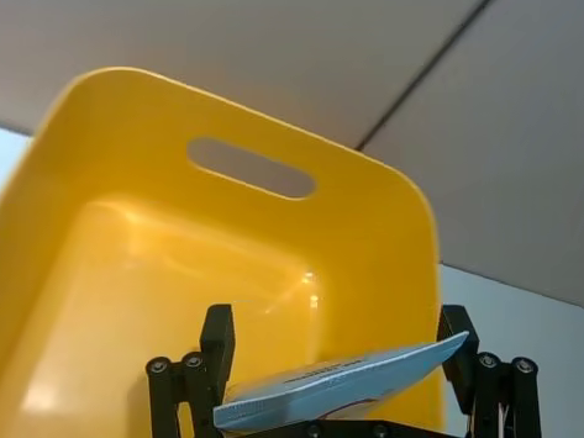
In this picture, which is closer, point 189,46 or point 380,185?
point 189,46

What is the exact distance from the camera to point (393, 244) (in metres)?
0.295

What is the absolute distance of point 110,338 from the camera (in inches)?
11.47

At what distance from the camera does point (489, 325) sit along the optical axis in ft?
1.384

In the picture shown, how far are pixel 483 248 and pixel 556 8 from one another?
0.225 meters

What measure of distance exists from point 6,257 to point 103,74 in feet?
0.313

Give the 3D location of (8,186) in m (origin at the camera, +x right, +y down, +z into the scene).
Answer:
(-0.112, -0.013, 0.194)

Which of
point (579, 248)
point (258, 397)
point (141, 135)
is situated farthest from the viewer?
point (579, 248)

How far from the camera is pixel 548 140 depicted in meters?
0.284

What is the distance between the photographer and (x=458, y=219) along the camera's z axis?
36.6 cm

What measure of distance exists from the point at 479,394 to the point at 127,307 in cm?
22.8

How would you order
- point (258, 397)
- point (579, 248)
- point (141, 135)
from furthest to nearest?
point (579, 248), point (141, 135), point (258, 397)

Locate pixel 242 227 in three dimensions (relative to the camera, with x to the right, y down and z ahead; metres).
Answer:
(-0.034, 0.006, 0.342)

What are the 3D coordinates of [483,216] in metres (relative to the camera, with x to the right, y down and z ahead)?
(0.144, -0.002, 0.361)

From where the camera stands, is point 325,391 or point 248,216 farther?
point 248,216

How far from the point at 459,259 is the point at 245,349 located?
0.208 metres

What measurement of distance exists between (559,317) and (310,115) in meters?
0.348

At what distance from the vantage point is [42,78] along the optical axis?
28.7 cm

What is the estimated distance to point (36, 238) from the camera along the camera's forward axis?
0.253 m

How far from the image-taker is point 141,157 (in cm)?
29.1

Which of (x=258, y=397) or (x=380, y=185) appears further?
(x=380, y=185)

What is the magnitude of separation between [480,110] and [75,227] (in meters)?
0.255

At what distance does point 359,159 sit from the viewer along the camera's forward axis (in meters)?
0.277
